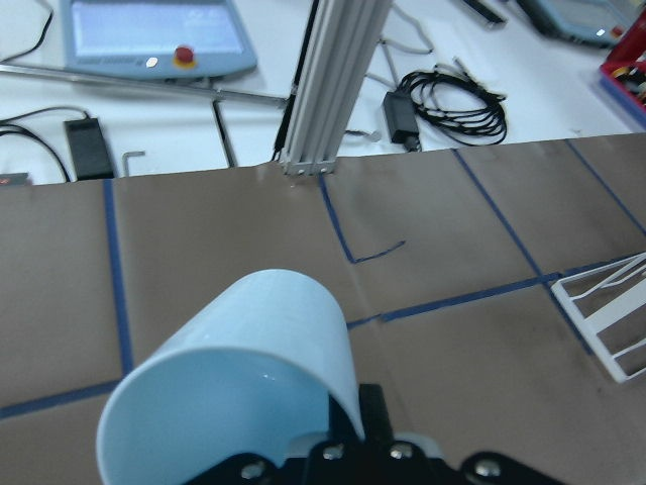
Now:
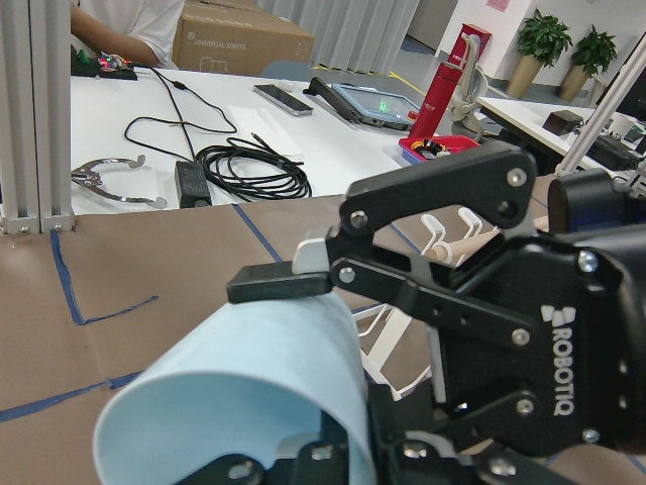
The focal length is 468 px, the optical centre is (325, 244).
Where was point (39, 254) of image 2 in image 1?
[312, 194]
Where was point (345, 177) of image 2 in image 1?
[541, 110]
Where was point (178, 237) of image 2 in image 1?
[412, 184]
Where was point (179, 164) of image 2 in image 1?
[390, 95]
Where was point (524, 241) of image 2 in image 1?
moved
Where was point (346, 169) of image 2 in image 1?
[542, 100]
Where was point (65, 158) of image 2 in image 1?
[345, 116]
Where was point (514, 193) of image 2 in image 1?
moved
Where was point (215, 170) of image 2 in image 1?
[419, 101]
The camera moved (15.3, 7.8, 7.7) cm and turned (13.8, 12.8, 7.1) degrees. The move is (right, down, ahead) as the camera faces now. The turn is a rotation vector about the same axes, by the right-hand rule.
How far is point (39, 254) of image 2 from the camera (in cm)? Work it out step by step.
Match in image 1: (312, 194)
Lens distortion: small
Corrected for the turn = (312, 194) rotated by (-13.8, -12.8, -7.1) degrees = (205, 316)
Shift in x = 205 - 39 = 166 px
Pixels from centre = 205 - 325 = -120 px
Depth = (focal length * move right - pixels from centre * move ahead) / shift = (468 * 15.3 - (-120) * 7.7) / 166 = (7160.4 - (-924)) / 166 = 8084.4 / 166 = 48.7 cm
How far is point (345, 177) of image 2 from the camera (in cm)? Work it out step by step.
Match in image 1: (541, 110)
Lens distortion: small
Corrected for the turn = (541, 110) rotated by (-13.8, -12.8, -7.1) degrees = (409, 215)
Shift in x = 409 - 345 = 64 px
Pixels from centre = 409 - 325 = 84 px
Depth = (focal length * move right - pixels from centre * move ahead) / shift = (468 * 15.3 - 84 * 7.7) / 64 = (7160.4 - 646.8) / 64 = 6513.6 / 64 = 101.8 cm
